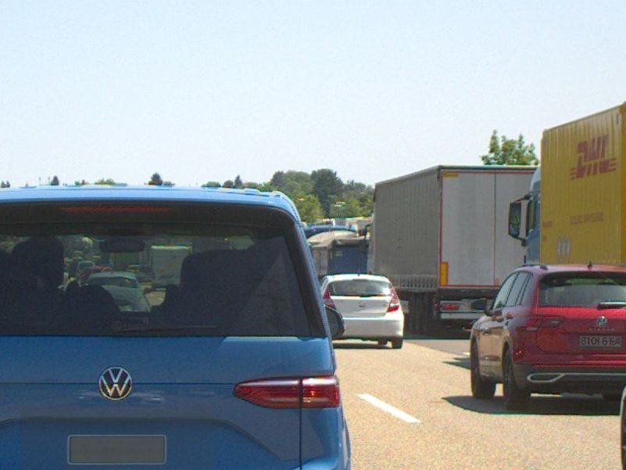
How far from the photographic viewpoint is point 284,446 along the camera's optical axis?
1035 cm

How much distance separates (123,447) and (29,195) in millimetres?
1144

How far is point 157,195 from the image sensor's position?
34.8ft

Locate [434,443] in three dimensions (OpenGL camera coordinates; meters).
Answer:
(1.05, -1.80, -23.34)

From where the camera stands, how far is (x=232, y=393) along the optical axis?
10.3m

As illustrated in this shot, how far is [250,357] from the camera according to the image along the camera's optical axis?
10.3 m

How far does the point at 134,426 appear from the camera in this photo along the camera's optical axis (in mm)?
10277

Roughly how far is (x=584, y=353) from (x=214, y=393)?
1887 centimetres

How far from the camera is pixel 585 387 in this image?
29514mm

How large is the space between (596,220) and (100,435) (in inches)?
1321

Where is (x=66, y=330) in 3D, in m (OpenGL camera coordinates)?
(-0.95, -0.37, -10.33)

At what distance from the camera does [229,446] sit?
33.9ft

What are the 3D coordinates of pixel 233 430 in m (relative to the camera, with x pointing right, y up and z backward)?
(-0.31, -0.75, -10.31)

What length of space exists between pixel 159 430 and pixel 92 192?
3.82 feet

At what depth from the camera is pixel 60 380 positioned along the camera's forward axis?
10.2 m

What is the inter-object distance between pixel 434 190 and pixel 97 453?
186 feet

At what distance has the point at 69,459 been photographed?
1024cm
